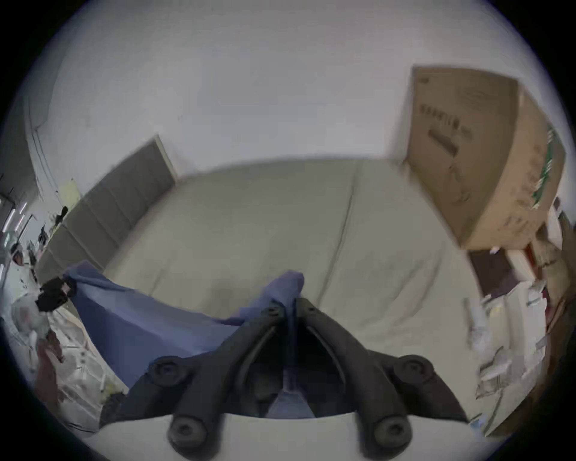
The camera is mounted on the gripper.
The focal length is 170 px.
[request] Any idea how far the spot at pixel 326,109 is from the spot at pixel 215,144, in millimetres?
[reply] 653 mm
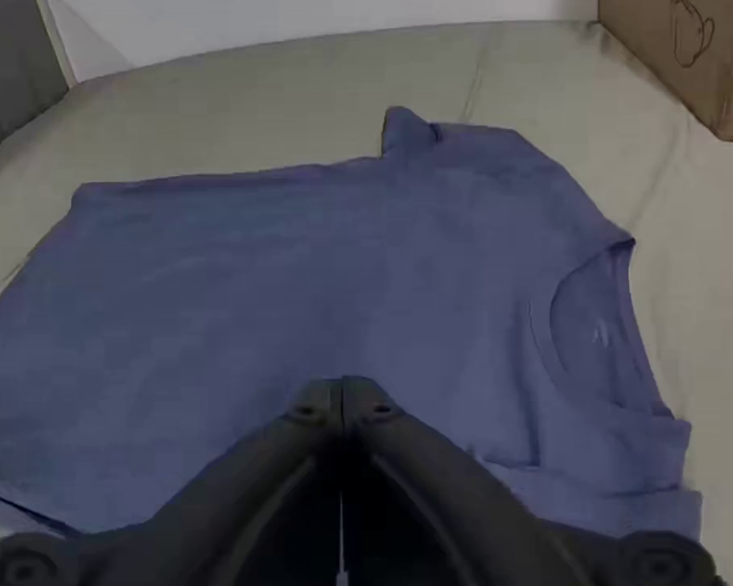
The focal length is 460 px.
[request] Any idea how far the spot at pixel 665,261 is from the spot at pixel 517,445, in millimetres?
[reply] 231 mm
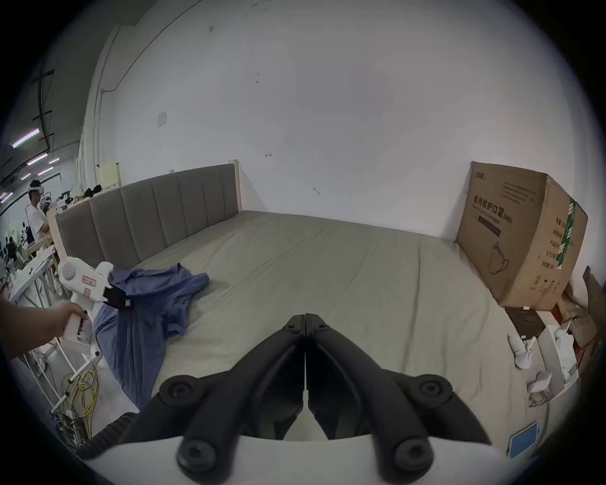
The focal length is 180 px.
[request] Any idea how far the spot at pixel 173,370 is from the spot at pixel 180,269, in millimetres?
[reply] 398 mm
